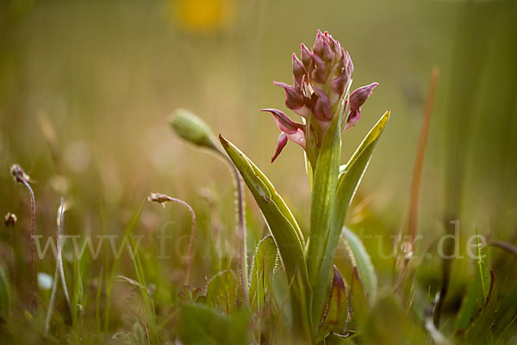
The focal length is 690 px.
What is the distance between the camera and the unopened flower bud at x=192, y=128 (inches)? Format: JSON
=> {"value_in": 10.7}
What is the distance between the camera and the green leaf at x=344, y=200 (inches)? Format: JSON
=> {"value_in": 8.7}
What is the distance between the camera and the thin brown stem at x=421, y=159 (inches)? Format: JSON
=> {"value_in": 11.7}
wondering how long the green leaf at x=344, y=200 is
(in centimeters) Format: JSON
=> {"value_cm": 6.6}
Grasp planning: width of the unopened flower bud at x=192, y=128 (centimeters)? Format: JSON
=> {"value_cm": 1.0}
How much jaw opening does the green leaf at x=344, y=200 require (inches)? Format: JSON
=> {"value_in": 0.5}
